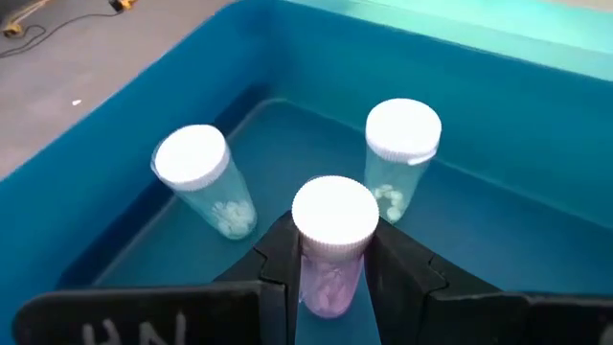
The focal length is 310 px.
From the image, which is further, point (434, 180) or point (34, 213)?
point (434, 180)

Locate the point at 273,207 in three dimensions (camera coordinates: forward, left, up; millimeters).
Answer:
(169, 20, -17)

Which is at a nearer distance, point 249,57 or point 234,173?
point 234,173

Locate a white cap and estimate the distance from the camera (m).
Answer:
[333, 213], 0.091 m

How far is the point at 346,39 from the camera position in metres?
0.161

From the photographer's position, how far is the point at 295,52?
183 millimetres

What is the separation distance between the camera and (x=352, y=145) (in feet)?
0.618

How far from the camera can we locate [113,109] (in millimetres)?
133

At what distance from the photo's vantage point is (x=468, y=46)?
0.131 m

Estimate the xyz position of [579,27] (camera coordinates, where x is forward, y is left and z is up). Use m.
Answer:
(0.234, -0.206, 0.113)

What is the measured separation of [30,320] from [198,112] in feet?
0.490

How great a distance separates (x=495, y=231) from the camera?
15.1 cm

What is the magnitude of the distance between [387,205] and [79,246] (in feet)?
0.473

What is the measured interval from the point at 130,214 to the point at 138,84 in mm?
66

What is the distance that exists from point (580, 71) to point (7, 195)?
0.716 feet

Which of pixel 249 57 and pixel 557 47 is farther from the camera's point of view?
pixel 249 57

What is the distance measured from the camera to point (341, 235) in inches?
3.40

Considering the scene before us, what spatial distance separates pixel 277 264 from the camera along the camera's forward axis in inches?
2.71
